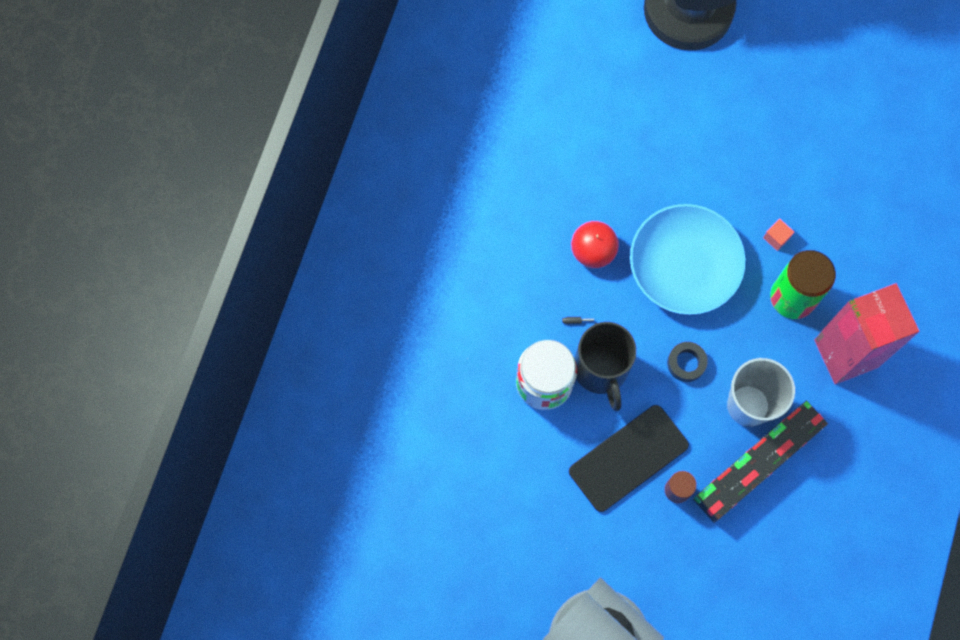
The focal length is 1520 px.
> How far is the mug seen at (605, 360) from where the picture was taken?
2.1 m.
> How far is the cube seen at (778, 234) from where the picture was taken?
2.1 m.
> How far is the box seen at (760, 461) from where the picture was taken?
2.0 m.
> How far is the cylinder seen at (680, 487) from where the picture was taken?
2.0 m.
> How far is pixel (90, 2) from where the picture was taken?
3.0 m.
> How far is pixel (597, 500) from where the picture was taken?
2.1 m.
